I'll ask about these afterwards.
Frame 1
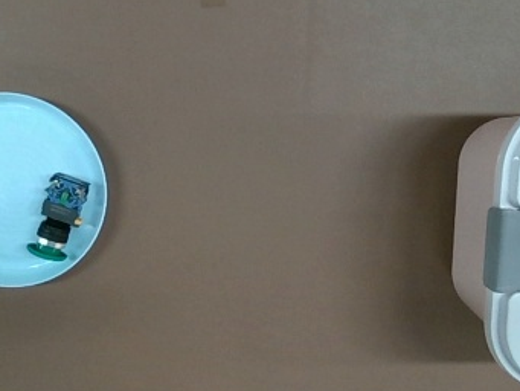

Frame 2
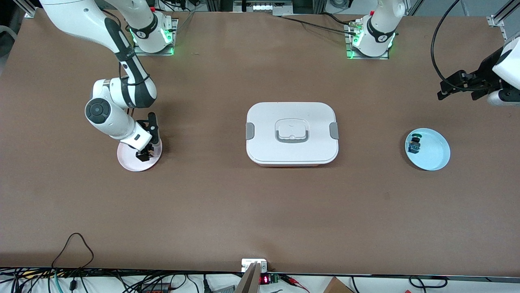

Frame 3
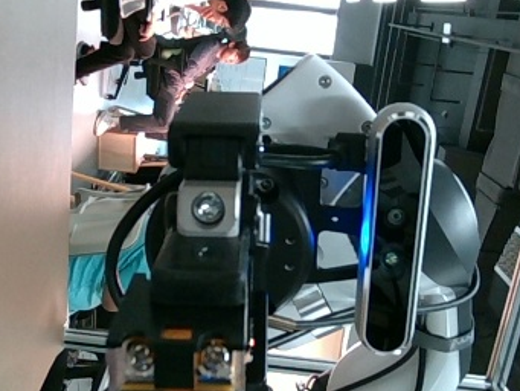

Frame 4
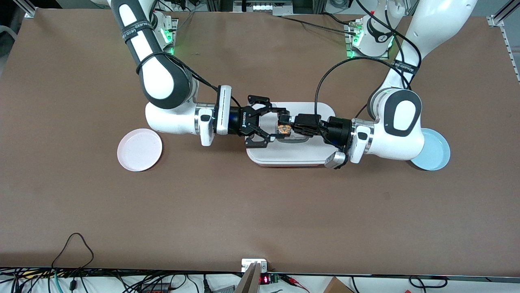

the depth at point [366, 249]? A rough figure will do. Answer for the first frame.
approx. 60 centimetres

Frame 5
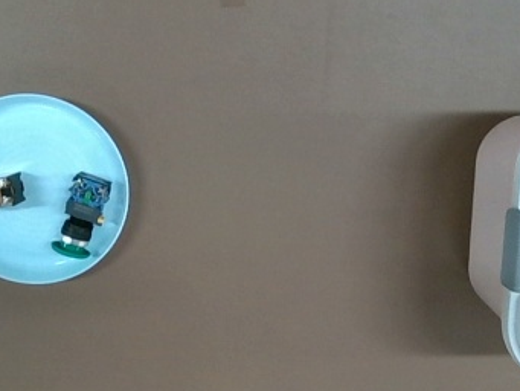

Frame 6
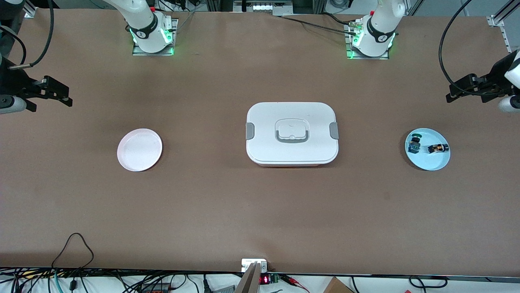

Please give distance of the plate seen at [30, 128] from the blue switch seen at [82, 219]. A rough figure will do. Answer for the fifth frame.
approx. 10 centimetres

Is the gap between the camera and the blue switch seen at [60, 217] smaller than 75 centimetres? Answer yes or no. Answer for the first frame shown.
yes

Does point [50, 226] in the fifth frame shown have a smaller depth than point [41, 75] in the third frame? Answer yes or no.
yes

